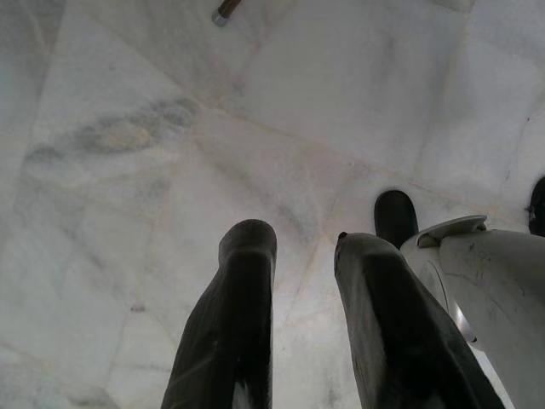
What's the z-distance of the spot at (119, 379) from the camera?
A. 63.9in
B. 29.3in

B

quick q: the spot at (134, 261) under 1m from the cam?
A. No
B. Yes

B

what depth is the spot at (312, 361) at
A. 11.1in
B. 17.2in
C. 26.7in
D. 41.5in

C

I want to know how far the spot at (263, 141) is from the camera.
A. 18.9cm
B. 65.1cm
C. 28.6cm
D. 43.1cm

B

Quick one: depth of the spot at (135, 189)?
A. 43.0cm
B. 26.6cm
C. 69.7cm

C

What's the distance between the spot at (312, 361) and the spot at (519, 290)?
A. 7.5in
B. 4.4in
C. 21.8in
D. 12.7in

C

